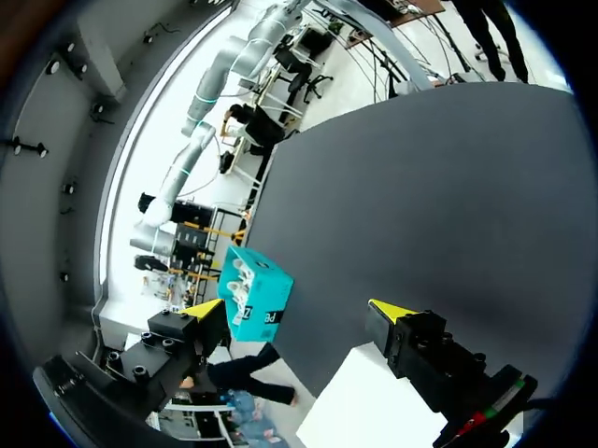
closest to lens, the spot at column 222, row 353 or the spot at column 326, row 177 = the spot at column 326, row 177
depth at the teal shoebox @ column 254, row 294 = 0.62m
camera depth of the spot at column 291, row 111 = 3.08m
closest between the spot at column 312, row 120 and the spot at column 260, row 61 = the spot at column 260, row 61
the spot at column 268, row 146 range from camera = 2.58m
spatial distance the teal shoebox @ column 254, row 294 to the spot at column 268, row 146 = 2.42m
